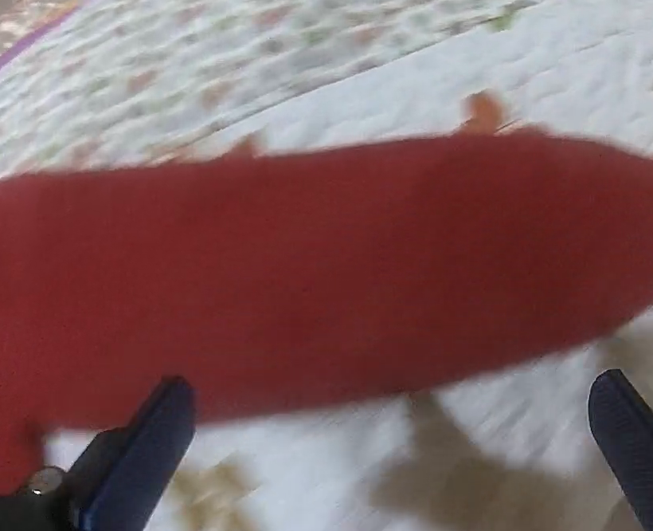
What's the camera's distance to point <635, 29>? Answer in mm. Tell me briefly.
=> About 218 mm from the camera.
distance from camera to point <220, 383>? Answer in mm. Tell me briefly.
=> Roughly 251 mm from the viewpoint.
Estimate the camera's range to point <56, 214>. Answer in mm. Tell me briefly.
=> It's 305 mm away.
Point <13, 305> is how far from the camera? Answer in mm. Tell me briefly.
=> Estimated at 294 mm.
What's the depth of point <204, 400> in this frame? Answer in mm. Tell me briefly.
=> Around 251 mm.
